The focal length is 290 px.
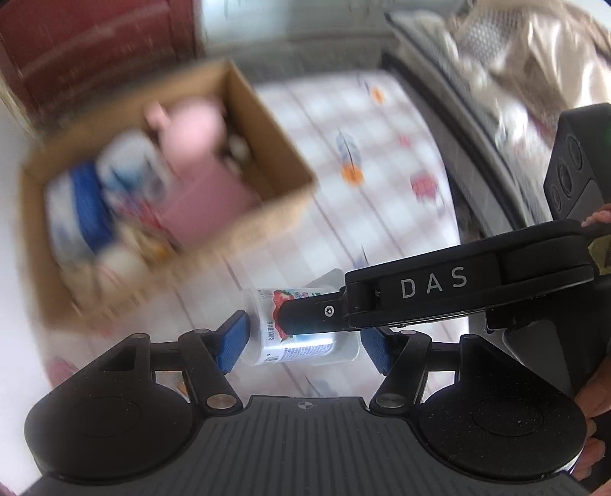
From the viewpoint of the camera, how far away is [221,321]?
315mm

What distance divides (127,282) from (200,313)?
101 millimetres

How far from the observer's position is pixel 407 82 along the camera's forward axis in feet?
2.08

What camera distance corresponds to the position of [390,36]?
1297 mm

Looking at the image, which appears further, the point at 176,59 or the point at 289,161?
the point at 176,59

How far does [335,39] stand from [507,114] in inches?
45.05

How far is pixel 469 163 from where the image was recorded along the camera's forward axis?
607 millimetres

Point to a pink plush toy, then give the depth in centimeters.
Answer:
(191, 134), 29.5 centimeters

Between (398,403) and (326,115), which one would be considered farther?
(326,115)

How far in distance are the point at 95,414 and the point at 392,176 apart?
453 millimetres

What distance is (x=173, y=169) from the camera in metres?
0.32

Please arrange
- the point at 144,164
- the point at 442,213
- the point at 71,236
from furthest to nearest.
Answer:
the point at 442,213
the point at 144,164
the point at 71,236

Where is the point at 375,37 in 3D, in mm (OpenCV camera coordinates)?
(384, -1224, 1256)

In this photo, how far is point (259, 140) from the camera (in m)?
0.34

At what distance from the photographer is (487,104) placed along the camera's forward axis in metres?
0.44

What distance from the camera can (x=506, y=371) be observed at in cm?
6.5

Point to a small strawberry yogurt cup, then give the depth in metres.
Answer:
(306, 345), 0.141 metres

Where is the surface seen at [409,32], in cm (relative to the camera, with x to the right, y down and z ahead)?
(24.3, -53.1, 50.5)

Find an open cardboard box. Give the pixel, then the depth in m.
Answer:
(248,229), 0.269 m

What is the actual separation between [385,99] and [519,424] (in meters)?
0.57
